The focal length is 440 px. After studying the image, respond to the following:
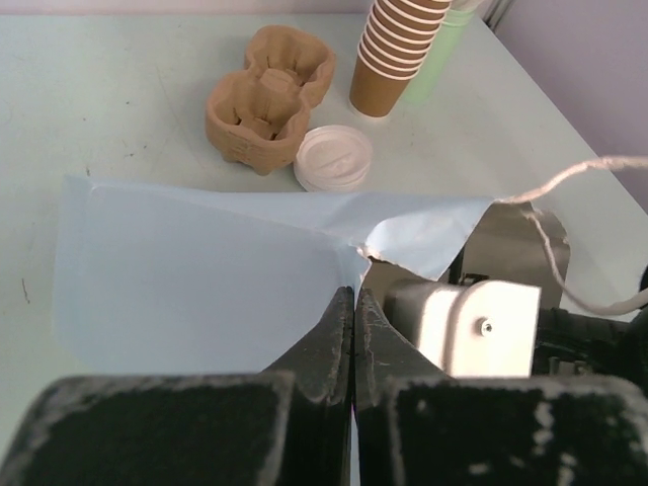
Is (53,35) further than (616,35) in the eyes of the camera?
No

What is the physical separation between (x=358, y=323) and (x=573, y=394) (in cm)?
7.9

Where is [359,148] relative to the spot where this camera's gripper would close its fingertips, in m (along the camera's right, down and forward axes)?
(0.035, -0.136, 0.389)

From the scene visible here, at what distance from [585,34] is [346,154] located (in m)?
0.593

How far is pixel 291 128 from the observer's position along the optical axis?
1.608 feet

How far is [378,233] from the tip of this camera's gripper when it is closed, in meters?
0.024

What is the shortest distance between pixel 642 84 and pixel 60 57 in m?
0.894

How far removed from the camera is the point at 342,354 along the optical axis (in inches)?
3.53

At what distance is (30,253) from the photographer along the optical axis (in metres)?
0.426

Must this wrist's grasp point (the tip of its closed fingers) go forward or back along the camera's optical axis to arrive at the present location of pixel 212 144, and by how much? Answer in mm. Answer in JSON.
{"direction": "forward", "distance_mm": 347}

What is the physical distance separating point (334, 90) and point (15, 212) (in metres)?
0.426

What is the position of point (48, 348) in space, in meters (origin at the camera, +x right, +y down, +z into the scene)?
(-0.234, 0.090, 0.387)

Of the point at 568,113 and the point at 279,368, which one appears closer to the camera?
the point at 279,368

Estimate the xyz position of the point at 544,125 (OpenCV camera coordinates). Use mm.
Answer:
(397, -213, 751)

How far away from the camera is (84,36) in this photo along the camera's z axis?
58.7 centimetres

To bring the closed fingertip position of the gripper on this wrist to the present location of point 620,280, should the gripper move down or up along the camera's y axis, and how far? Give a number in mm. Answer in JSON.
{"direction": "down", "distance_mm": 37}

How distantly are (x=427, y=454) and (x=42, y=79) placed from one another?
0.641 m

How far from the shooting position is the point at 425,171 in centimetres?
61.2

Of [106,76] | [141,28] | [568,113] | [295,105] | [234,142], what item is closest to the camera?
[234,142]

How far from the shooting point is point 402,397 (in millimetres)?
33

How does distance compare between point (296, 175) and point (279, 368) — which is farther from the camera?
point (296, 175)

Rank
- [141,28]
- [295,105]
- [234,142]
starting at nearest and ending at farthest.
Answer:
1. [234,142]
2. [295,105]
3. [141,28]

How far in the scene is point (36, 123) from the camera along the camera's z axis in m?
0.502

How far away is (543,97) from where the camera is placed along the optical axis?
31.51 inches

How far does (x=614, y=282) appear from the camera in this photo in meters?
0.592

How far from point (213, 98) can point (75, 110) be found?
173 millimetres

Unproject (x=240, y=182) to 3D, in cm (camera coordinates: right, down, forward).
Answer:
(-9.8, -7.1, 52.6)
